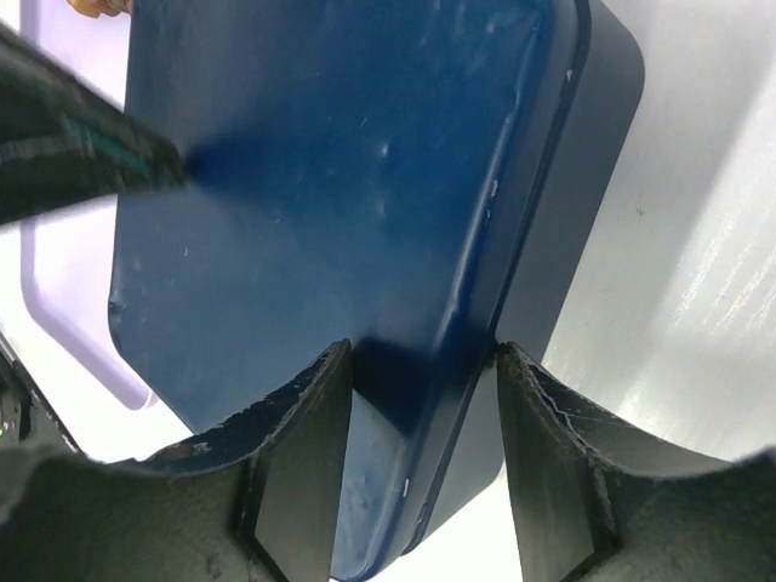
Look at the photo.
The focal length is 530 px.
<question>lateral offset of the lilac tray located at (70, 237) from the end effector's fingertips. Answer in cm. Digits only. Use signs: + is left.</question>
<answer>+27.1</answer>
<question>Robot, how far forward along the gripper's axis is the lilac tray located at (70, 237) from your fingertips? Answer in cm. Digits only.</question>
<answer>20.0</answer>
